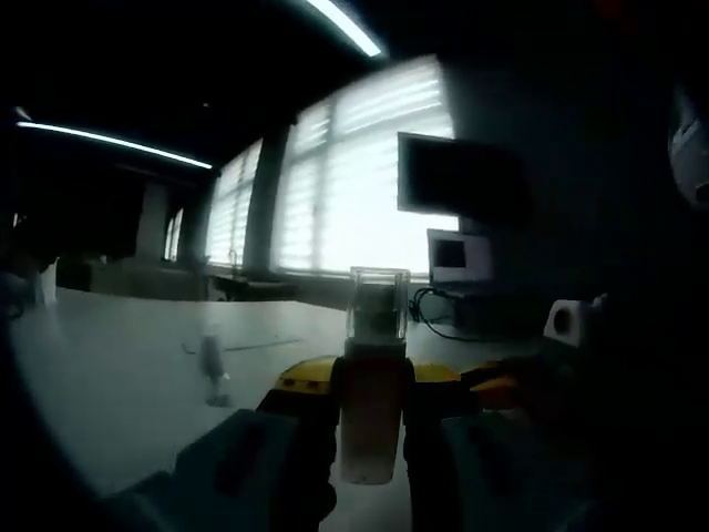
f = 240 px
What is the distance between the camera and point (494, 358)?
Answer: Its depth is about 40.4 centimetres.
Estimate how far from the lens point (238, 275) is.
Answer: About 247.6 centimetres.
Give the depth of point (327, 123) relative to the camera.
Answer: Somewhere near 202.6 centimetres.
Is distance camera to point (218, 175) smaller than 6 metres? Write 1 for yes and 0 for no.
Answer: 1
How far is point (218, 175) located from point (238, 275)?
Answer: I'd say 241.9 centimetres.
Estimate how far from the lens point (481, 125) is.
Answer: It's roughly 111.5 centimetres from the lens.
